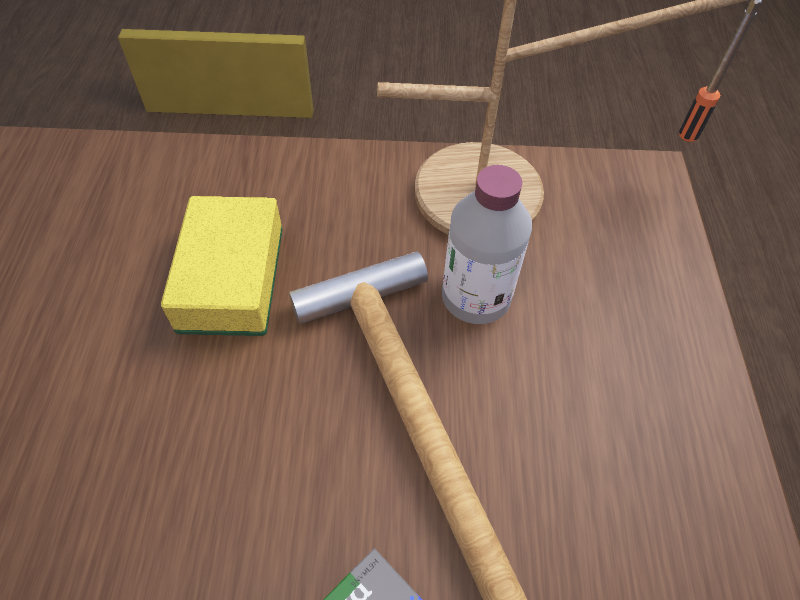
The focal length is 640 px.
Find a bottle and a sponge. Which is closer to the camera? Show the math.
Bottle: pixel (486, 247), depth ≈ 44.1 cm
Sponge: pixel (224, 267), depth ≈ 49.5 cm
Comparison: 44.1 < 49.5
Closer to the camera: bottle
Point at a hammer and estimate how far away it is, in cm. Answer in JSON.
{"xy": [416, 409], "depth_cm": 44.8}
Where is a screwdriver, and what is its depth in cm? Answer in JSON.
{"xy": [710, 93], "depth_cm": 52.1}
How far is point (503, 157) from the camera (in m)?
0.607
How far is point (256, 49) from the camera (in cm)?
180.1
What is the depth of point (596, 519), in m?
0.433
